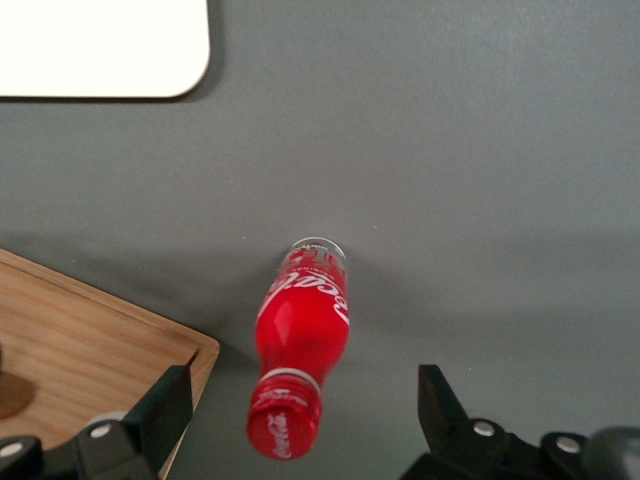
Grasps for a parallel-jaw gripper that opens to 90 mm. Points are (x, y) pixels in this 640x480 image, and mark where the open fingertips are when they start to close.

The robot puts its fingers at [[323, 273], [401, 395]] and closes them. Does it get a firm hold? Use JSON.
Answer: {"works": false, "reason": "misses"}

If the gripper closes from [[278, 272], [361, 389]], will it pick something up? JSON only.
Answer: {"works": false, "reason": "slips"}

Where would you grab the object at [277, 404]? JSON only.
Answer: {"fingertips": [[235, 355], [348, 371]]}

